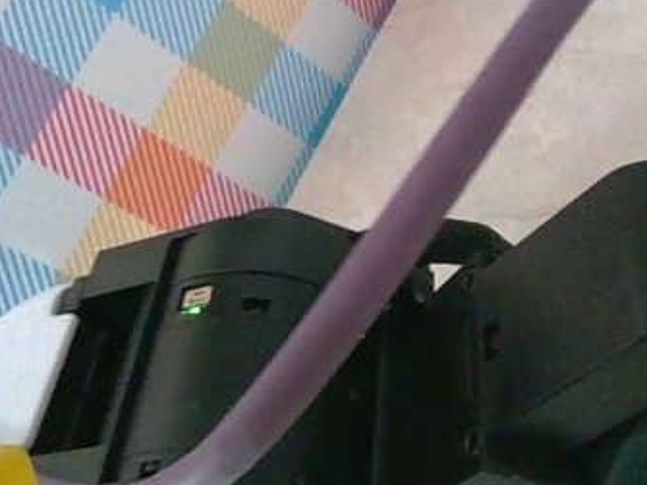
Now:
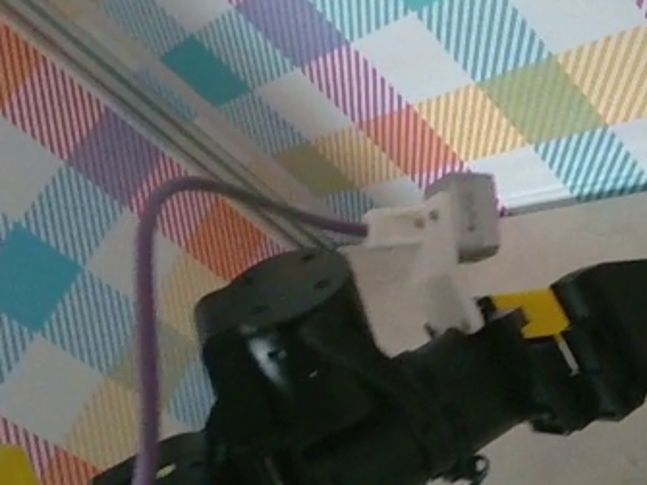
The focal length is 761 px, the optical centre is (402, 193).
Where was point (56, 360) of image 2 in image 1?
[137, 43]
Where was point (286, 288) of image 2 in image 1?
moved
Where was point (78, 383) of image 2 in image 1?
[161, 68]
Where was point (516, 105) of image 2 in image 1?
out of view
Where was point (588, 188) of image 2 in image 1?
out of view
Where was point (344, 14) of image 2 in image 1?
out of view
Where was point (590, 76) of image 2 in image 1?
out of view
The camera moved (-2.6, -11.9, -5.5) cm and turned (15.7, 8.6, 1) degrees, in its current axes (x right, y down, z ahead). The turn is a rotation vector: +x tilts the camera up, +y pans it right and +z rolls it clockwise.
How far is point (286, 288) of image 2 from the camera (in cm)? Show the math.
Same point in image 1: it moved, so can't triangulate
Depth: about 30.8 cm
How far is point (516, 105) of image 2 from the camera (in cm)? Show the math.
Same point in image 1: out of view, so can't triangulate
Depth: about 68.4 cm
